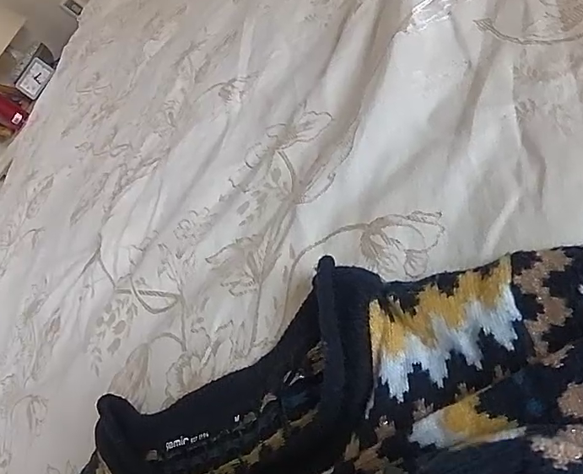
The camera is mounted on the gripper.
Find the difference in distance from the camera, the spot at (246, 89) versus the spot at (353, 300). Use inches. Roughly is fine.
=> 9 in
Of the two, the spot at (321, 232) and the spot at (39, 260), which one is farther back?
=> The spot at (39, 260)
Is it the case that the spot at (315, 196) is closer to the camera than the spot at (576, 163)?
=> No
